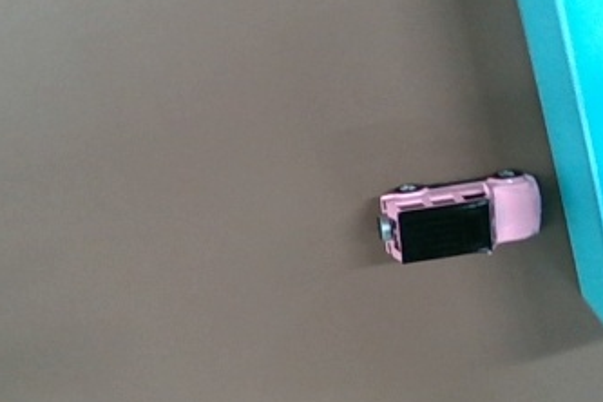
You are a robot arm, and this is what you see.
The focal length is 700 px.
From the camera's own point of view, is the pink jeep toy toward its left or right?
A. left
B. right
B. right
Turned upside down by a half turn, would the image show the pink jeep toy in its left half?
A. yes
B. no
A. yes
